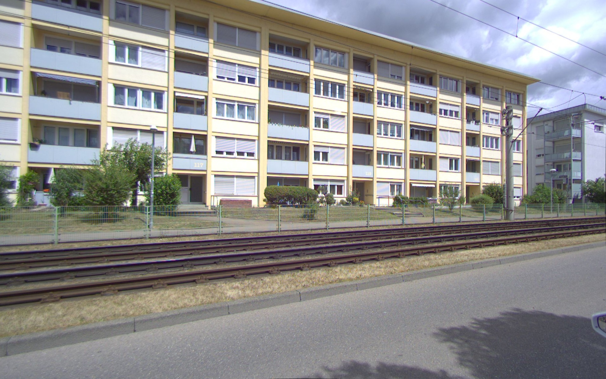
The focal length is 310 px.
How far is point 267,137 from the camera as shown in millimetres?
23463

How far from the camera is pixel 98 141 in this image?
1933 centimetres

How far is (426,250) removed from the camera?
914 cm

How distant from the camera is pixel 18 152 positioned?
57.3 feet

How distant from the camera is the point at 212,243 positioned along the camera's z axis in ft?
33.7

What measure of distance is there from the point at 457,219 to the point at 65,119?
24421mm

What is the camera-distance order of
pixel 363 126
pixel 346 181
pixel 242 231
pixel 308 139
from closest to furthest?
1. pixel 242 231
2. pixel 308 139
3. pixel 346 181
4. pixel 363 126

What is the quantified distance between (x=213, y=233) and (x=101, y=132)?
487 inches

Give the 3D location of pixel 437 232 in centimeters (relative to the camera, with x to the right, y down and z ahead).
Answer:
(586, 173, 1381)

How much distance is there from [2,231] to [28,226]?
777 mm

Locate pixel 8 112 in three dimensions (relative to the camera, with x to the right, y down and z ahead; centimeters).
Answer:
(-1660, -424, 1741)

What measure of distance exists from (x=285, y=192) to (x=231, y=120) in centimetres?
644

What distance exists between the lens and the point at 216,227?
41.6ft

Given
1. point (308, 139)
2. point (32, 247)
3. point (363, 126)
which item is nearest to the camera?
point (32, 247)

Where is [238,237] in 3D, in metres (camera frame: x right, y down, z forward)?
(-2.37, 1.57, 10.96)

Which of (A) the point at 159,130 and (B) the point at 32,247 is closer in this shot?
(B) the point at 32,247

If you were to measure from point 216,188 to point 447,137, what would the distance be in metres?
23.5

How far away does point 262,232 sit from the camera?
1255 cm

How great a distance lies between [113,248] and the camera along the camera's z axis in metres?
9.11

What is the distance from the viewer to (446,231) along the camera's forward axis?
14.0 meters

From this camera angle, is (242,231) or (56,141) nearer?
(242,231)

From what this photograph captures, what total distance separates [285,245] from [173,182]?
8.98m
